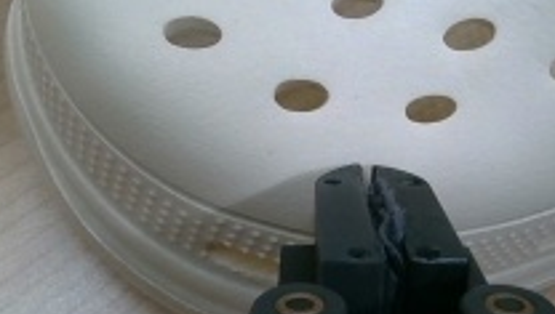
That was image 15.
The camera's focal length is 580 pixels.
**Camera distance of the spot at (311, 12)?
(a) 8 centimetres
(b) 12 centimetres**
b

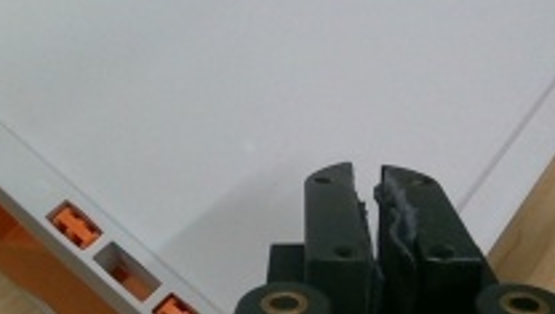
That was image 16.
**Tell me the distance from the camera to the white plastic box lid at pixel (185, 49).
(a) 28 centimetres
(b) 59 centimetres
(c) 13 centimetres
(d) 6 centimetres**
c

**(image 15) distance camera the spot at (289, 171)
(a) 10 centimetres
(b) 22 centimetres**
a

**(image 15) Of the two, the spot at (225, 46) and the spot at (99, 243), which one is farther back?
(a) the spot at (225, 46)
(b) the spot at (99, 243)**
b

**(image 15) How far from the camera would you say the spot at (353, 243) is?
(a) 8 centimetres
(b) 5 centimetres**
a

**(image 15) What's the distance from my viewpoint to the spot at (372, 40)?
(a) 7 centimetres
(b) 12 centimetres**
b

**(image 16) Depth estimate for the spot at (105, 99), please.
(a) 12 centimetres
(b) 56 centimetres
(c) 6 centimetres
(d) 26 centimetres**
a

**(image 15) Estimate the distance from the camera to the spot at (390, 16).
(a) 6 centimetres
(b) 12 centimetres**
b

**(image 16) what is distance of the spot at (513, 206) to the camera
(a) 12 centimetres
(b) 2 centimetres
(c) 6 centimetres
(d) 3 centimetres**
a

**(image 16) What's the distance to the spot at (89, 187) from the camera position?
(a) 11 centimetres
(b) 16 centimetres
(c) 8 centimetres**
a

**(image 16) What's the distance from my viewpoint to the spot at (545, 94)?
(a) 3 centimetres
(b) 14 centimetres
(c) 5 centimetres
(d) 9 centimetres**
b

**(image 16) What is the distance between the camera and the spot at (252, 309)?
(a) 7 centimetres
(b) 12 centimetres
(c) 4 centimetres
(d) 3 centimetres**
a

